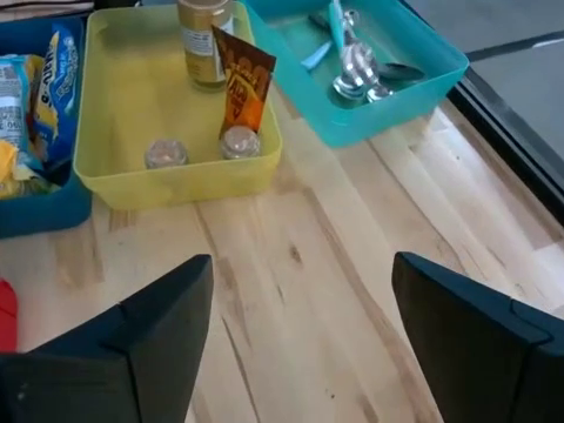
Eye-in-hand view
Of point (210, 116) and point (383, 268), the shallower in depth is point (383, 268).
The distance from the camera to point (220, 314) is 33.3 cm.
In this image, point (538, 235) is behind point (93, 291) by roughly 6.1 cm.
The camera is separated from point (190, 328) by 8.4 cm.
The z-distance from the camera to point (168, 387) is 7.3 cm.
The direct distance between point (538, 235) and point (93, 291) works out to 44.0 cm.
